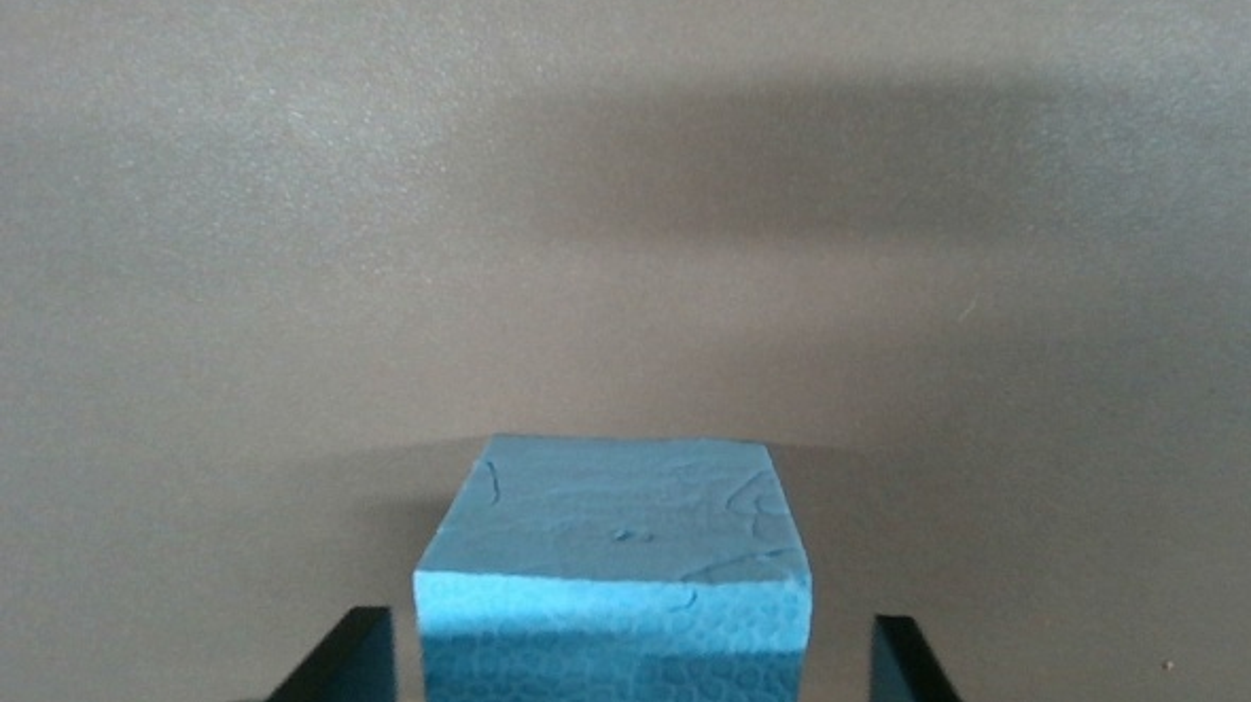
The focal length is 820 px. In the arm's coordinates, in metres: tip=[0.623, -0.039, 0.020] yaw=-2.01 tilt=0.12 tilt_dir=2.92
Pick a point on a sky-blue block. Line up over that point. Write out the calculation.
Sky-blue block: pixel (615, 586)
Going straight down, the gripper lands at: (633, 663)
Offset right in the image ≈ 0.001 m
Offset up in the image ≈ 0.040 m
Image right, in the arm's axes = (cos(yaw), sin(yaw)) = (cos(-2.01), sin(-2.01)) = (-0.425, -0.905)
Image up, in the arm's axes = (-sin(yaw), cos(yaw)) = (0.905, -0.425)
Move = offset right × image right + offset up × image up = 0.001 × (-0.425, -0.905) + 0.040 × (0.905, -0.425) = (0.036, -0.018) m
Target = tip + move = (0.623, -0.039) + (0.036, -0.018) = (0.659, -0.057) m
Length of the move = √(0.036² + (-0.018)²) = 0.040 m
Lined up before the move (within 0.02 m)? 0.040 ≥ 0.02, so no
